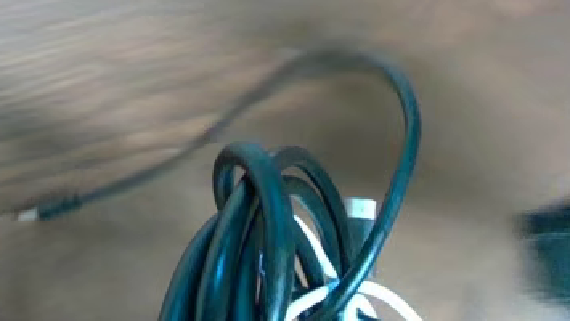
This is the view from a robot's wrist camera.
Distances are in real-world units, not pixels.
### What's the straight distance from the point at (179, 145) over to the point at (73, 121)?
2.8 inches

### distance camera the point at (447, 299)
14.6 inches

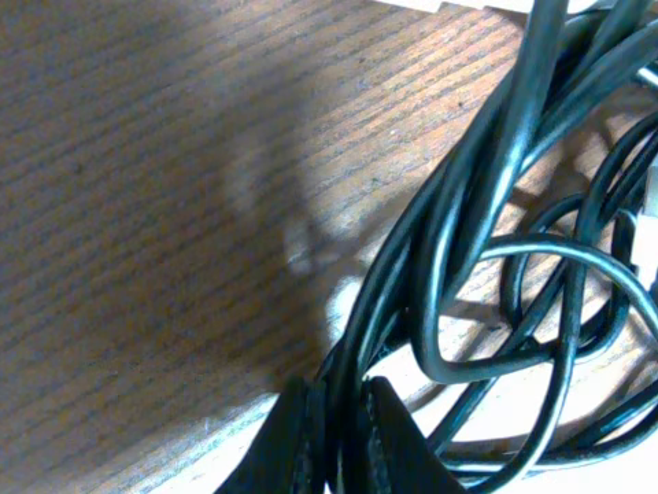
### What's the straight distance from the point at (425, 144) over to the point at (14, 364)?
3.9 inches

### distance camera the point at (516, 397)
5.0 inches

